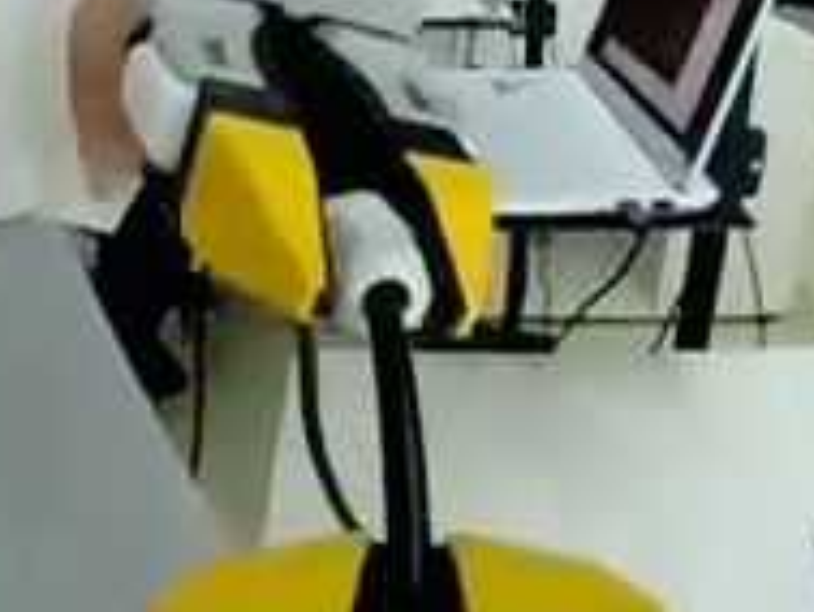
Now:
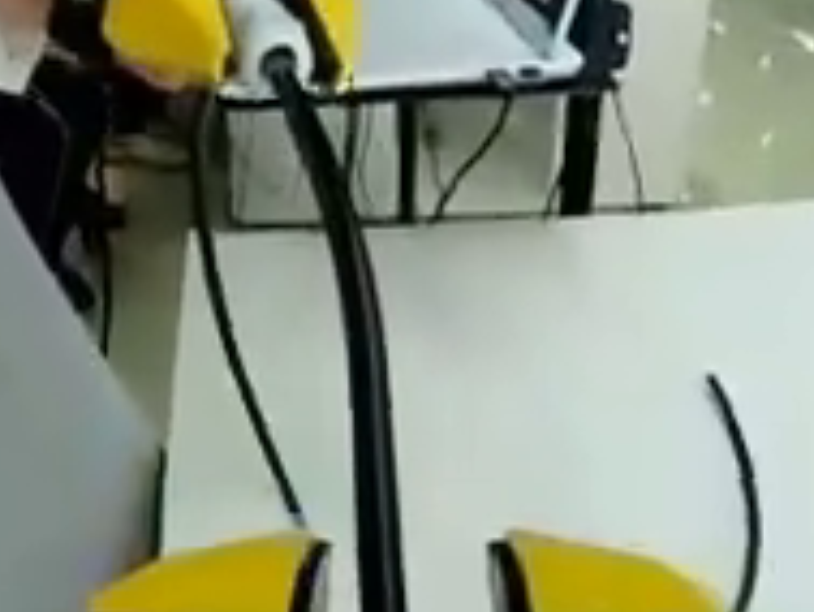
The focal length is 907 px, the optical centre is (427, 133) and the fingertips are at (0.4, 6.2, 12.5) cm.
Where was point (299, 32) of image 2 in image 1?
[414, 255]
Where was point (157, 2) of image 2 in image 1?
[241, 210]
